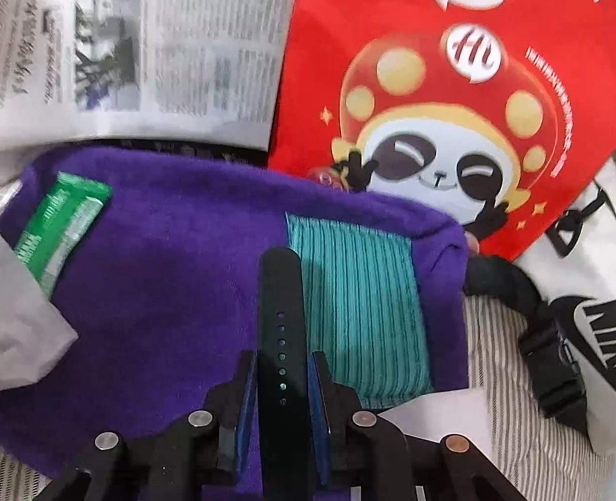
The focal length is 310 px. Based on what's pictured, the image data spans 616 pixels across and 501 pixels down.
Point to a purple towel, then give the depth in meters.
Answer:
[176,266], 0.179 meters

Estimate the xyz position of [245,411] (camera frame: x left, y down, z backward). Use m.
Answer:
(0.018, 0.047, -0.079)

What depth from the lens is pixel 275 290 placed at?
135 mm

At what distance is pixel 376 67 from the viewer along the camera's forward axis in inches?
5.84

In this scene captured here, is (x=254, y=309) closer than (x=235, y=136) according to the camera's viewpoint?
Yes

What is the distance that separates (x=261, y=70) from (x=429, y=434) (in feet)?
0.648

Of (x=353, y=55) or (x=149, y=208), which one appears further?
(x=149, y=208)

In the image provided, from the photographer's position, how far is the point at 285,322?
126 mm

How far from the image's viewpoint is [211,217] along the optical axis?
0.668 ft

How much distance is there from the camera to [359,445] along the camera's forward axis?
0.224ft

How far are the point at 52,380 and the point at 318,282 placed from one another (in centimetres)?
17.2

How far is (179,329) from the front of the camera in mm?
158

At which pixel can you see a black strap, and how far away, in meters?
(281, 332), 0.124 meters

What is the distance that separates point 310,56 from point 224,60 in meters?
0.051

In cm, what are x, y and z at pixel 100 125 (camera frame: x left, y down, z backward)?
(15.2, -9.9, -17.8)

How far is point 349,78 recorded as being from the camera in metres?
0.156

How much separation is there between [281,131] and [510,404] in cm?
26.1

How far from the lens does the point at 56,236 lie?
16.4 cm
